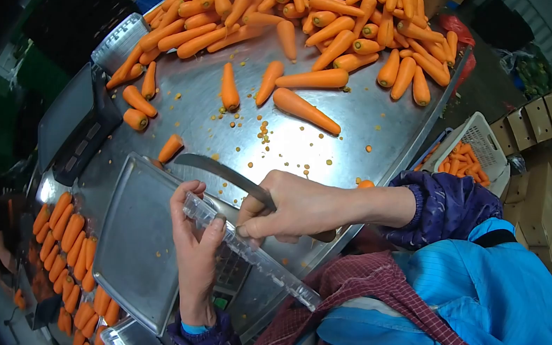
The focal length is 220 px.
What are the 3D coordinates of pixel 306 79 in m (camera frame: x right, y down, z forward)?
(0.072, -0.229, 0.493)

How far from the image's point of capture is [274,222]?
19.1 centimetres

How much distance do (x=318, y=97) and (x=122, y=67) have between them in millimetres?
600

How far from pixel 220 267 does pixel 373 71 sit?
64.4 centimetres

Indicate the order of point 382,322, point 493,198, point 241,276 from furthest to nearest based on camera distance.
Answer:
point 241,276, point 493,198, point 382,322

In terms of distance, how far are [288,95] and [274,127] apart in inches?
3.29

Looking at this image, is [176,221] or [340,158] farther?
[340,158]

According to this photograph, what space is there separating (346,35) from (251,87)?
292 mm

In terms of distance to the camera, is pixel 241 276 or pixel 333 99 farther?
pixel 333 99

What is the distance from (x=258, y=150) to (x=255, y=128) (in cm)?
5.7

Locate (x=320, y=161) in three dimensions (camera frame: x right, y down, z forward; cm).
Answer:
(10.2, -2.6, 49.0)

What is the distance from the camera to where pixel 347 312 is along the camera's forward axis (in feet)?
0.534

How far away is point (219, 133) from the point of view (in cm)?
51.4

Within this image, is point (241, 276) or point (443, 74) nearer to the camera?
point (241, 276)

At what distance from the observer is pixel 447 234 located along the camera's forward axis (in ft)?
0.578

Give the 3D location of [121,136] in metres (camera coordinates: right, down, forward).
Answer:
(-0.468, -0.116, 0.527)

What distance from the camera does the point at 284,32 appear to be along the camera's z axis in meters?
0.541

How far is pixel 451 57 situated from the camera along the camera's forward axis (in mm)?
503

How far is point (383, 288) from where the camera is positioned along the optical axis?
168 mm

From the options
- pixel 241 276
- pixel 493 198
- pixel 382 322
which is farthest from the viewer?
pixel 241 276

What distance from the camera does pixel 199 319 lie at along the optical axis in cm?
21.2

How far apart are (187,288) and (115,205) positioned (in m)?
0.314

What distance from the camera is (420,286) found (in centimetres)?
14.5
